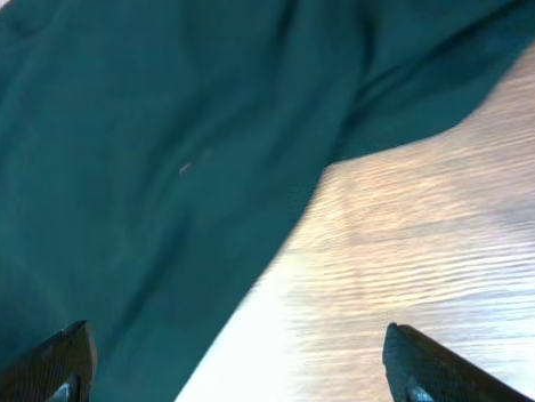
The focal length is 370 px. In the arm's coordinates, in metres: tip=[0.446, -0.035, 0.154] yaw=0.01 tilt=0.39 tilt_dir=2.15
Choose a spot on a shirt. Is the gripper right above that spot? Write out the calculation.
Shirt: pixel (138, 171)
Spot straight below the gripper: (300, 231)
Offset right in the image ≈ -0.123 m
Offset up in the image ≈ 0.039 m
Image right, in the arm's axes = (cos(yaw), sin(yaw)) = (cos(0.01), sin(0.01)) = (1.000, 0.010)
Image up, in the arm's axes = (-sin(yaw), cos(yaw)) = (-0.010, 1.000)
Move = offset right × image right + offset up × image up = -0.123 × (1.000, 0.010) + 0.039 × (-0.010, 1.000) = (-0.123, 0.038) m
Goal = tip + move = (0.446, -0.035) + (-0.123, 0.038) = (0.323, 0.003) m
Length of the move = √((-0.123)² + 0.038²) = 0.129 m
Lined up (within 0.02 m)? 0.129 ≥ 0.02, so no
